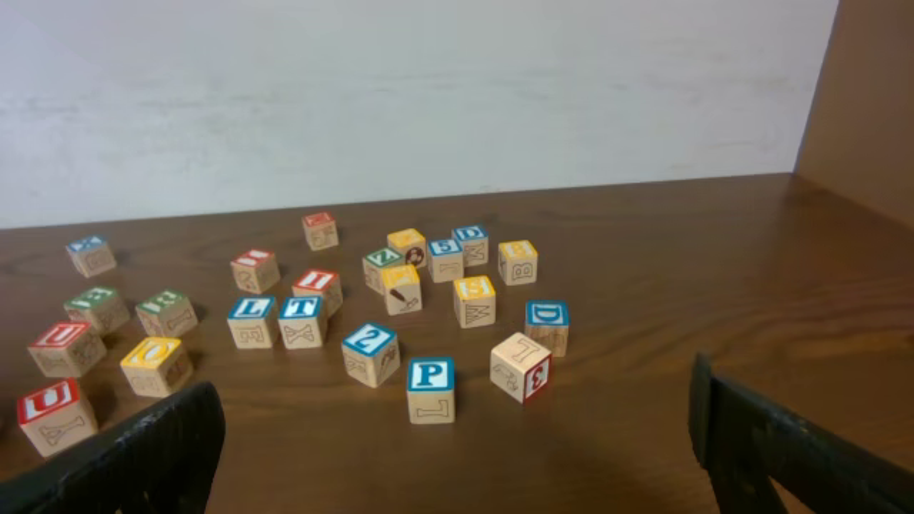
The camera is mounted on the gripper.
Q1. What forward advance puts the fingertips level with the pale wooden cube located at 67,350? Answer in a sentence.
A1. The fingertips would draw level with the pale wooden cube located at 67,350 after a forward move of 8.0 in.

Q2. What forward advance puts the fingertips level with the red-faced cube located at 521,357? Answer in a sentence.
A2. The fingertips would draw level with the red-faced cube located at 521,357 after a forward move of 7.2 in.

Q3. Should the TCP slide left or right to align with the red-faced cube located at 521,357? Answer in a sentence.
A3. Relative to the end effector, the red-faced cube located at 521,357 falls on the right.

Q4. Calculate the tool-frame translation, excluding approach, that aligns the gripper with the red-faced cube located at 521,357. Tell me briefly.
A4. Go 1.8 in right and 4.7 in down.

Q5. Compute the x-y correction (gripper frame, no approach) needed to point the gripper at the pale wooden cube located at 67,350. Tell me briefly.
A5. The gripper should go 11.2 in left and 5.2 in down.

